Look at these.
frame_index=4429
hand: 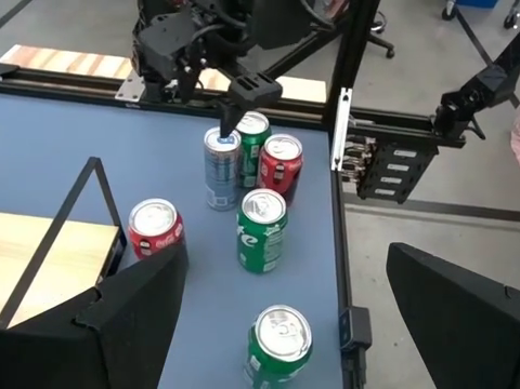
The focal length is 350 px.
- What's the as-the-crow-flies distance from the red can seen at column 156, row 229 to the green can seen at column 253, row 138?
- roughly 20.8 centimetres
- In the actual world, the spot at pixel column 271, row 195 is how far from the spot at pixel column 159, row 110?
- roughly 41.2 centimetres
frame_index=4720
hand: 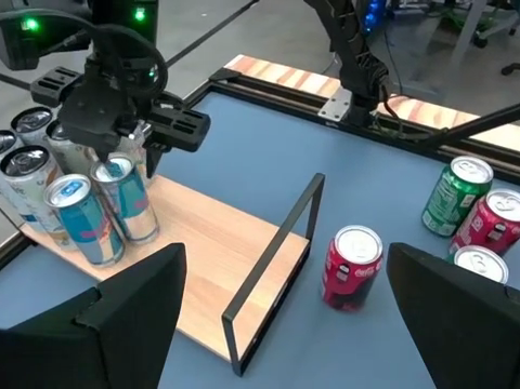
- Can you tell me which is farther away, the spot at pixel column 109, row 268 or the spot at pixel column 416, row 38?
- the spot at pixel column 416, row 38
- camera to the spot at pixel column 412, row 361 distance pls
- roughly 44.8 centimetres
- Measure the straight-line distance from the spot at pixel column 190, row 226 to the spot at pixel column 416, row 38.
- roughly 292.0 centimetres
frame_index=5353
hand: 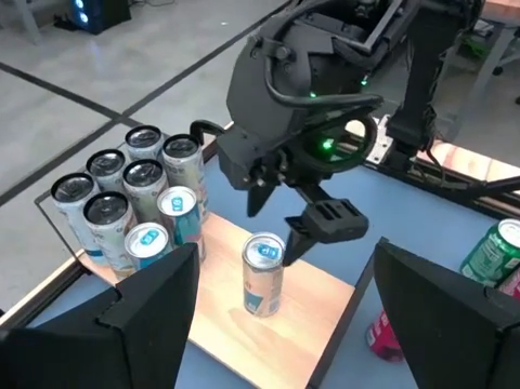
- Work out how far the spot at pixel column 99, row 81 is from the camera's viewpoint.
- roughly 268.3 centimetres
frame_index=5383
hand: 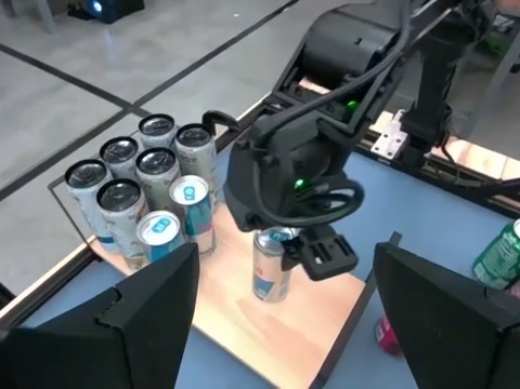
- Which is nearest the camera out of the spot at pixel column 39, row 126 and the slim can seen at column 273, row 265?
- the slim can seen at column 273, row 265
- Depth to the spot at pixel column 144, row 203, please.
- roughly 45.8 centimetres
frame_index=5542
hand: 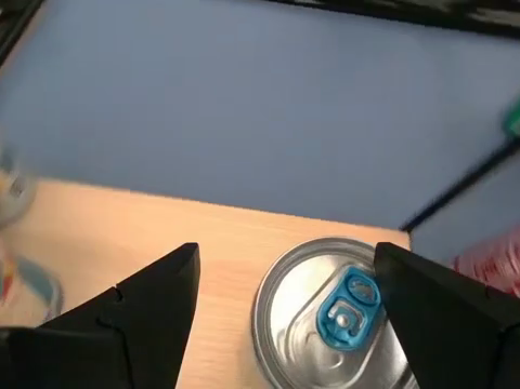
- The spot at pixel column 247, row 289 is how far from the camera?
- roughly 23.7 centimetres
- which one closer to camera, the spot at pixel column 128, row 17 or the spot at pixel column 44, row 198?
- the spot at pixel column 44, row 198
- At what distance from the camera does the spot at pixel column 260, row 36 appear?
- roughly 37.1 centimetres
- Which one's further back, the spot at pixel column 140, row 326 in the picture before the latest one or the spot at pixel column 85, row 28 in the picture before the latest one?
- the spot at pixel column 85, row 28 in the picture before the latest one
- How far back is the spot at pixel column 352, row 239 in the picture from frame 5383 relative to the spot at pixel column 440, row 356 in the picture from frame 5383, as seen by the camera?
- roughly 57.5 centimetres
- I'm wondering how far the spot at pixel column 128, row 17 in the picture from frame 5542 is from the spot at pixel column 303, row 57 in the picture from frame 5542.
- roughly 19.0 centimetres
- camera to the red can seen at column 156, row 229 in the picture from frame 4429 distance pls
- roughly 40.1 centimetres
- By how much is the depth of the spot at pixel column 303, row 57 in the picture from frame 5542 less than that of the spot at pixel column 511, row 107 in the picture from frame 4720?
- 19.8 centimetres
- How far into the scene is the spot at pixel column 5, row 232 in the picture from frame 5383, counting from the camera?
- roughly 167.8 centimetres
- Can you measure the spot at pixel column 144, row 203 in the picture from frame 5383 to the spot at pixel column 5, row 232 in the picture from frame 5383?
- roughly 164.7 centimetres
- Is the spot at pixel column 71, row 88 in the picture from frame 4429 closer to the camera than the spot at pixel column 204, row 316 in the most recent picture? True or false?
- false
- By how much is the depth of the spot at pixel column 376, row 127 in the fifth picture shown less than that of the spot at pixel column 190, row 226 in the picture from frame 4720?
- 20.8 centimetres
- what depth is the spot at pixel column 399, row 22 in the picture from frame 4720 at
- roughly 298.7 centimetres
